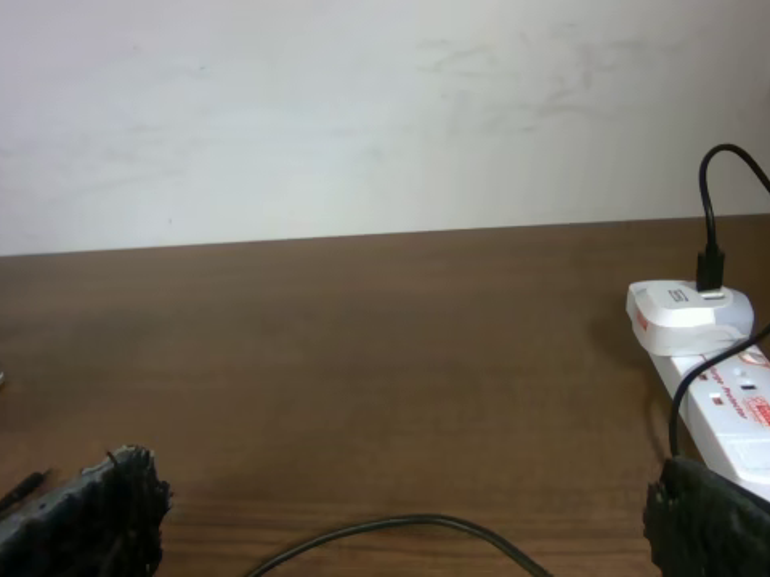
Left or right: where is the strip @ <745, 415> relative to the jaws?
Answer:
right
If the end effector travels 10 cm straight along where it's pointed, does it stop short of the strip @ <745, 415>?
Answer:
yes
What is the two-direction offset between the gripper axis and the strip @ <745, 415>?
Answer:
right: 19.1 cm, down: 12.0 cm
